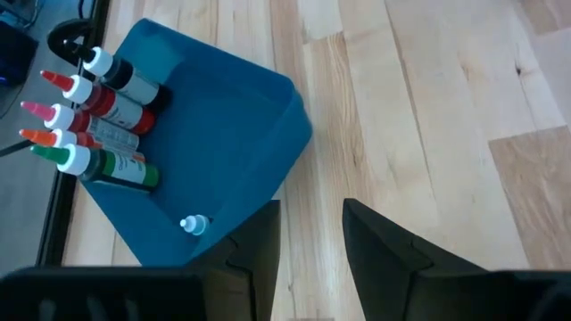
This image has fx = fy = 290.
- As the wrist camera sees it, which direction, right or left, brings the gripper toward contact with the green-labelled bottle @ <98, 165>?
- Left.
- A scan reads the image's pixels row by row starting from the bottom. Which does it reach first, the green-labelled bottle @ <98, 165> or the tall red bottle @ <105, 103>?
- The green-labelled bottle.
